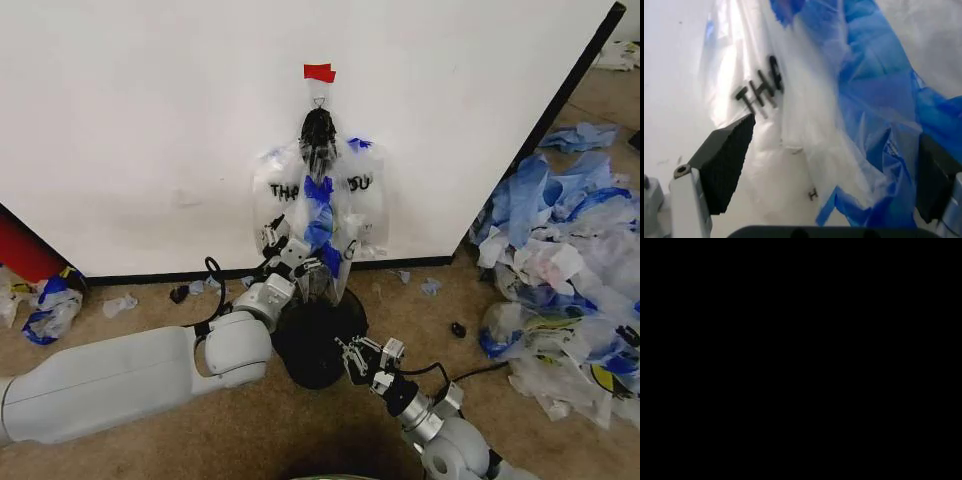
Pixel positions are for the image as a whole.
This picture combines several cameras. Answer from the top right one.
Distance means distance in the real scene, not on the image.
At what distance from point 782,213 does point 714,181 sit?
7.39 inches

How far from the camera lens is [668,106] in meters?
0.22

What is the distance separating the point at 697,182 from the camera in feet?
0.23

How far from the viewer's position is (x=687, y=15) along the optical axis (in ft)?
0.66

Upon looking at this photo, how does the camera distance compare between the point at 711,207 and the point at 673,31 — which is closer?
the point at 711,207

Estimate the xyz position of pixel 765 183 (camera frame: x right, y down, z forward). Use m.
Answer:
(-0.052, 0.067, 0.226)

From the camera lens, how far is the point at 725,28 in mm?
192

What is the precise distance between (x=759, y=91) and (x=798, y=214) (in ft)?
0.50

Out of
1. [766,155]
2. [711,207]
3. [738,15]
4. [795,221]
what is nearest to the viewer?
[711,207]

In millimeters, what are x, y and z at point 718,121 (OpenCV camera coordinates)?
(-111, 1, 212)

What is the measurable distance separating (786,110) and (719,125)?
9.1 cm

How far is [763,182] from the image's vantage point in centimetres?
22.5

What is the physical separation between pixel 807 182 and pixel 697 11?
0.23 meters

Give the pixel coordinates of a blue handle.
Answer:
[877,114]

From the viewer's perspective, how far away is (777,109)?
20.8cm

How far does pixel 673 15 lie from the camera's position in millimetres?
195

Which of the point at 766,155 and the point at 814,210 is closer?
the point at 766,155

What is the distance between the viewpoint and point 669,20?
19.5 cm
